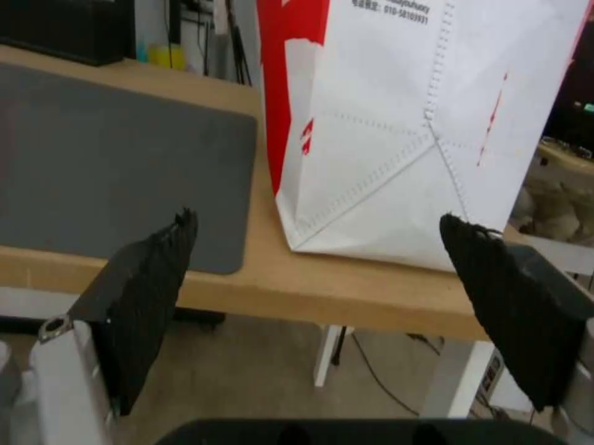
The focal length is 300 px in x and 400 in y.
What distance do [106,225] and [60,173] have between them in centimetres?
8.8

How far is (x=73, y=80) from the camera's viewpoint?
0.47 m

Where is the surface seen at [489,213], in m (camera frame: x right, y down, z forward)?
(0.167, -0.005, 0.261)

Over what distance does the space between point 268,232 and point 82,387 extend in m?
0.22

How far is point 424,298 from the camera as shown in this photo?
262mm

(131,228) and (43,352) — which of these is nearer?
(43,352)

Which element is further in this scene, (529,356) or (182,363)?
(182,363)

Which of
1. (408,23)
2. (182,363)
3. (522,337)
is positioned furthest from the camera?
(182,363)

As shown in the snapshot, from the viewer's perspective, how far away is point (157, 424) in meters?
0.92

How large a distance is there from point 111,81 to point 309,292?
20.55 inches

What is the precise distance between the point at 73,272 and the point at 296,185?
17.1 centimetres

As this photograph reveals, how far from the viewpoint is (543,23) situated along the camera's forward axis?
0.716 feet

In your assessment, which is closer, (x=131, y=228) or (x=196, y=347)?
(x=131, y=228)

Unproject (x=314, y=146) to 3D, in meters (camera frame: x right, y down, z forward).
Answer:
(0.013, -0.045, 0.240)

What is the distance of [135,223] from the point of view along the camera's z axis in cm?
26.7

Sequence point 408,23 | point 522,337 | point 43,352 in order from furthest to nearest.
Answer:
point 408,23 > point 522,337 > point 43,352

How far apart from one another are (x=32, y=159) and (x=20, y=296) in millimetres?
133

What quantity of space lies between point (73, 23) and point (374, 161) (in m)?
0.66

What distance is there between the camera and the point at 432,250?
26.6 cm

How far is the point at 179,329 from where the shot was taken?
3.878 feet

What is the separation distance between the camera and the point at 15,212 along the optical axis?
9.49 inches

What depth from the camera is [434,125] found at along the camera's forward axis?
235 mm

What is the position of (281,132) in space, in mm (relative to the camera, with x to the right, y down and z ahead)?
(-15, -59, 263)
